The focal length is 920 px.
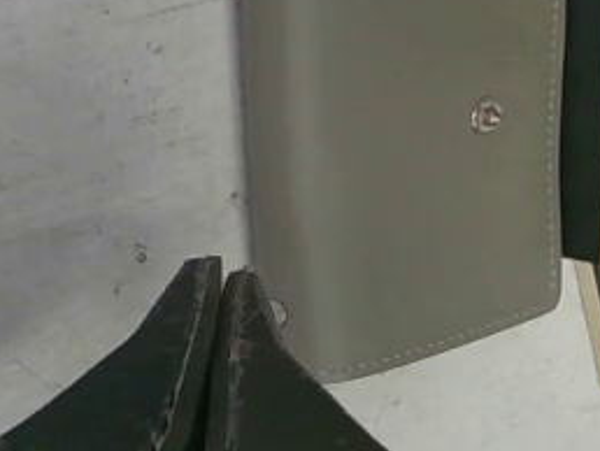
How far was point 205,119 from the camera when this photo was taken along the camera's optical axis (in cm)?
18.9

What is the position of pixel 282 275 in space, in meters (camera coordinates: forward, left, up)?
(0.195, 0.004, -0.010)

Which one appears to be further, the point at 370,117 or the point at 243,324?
the point at 370,117

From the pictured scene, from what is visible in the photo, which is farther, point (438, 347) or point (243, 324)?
point (438, 347)

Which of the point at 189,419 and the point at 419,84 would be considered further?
the point at 419,84

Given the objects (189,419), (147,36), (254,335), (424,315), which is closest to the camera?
(189,419)

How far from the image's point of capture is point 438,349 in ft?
0.695

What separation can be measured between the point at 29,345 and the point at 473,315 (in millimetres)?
100

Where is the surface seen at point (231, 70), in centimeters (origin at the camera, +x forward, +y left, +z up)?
(18.9, 1.4, 3.2)

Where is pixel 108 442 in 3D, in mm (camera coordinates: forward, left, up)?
(78, 16, -18)

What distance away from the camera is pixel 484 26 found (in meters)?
0.197

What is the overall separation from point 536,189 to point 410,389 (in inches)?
2.36

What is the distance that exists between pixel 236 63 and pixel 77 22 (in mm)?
35

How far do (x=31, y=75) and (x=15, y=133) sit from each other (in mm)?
11

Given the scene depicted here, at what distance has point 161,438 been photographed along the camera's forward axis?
8.0 cm

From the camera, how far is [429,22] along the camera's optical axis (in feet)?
0.624

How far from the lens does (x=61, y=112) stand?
0.174 m

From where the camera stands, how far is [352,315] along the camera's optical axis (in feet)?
0.649

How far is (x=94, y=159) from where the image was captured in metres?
0.179

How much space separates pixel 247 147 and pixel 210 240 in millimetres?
21

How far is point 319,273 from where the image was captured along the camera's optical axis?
0.193 m

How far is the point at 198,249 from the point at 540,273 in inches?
3.30

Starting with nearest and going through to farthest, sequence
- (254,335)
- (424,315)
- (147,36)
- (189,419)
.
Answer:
(189,419)
(254,335)
(147,36)
(424,315)
